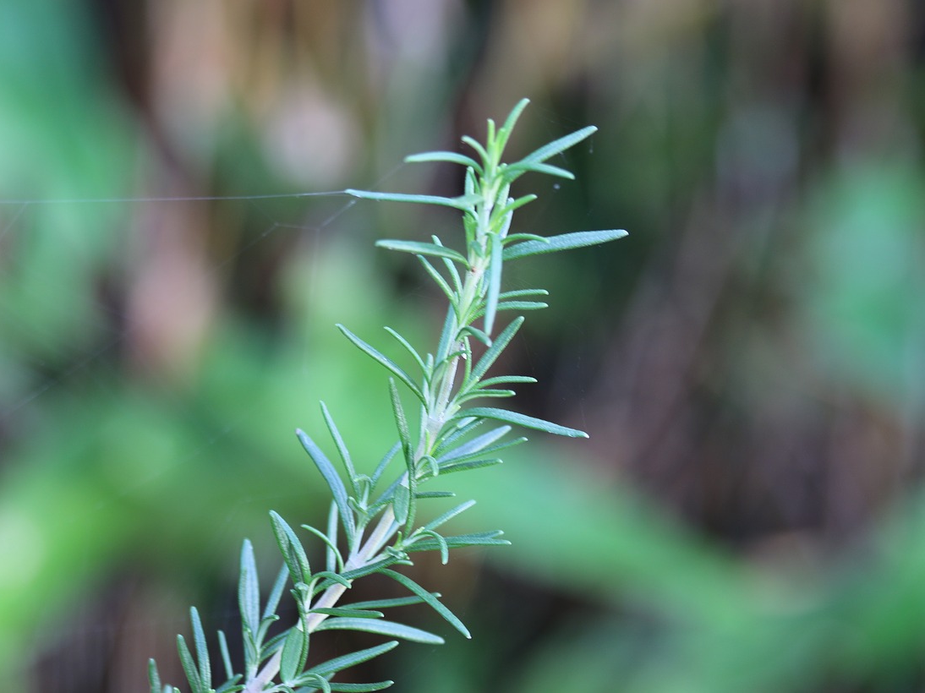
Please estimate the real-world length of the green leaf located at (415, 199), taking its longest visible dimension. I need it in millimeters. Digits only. 19
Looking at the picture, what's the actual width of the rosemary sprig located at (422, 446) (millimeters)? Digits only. 35
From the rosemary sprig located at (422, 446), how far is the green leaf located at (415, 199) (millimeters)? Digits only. 40
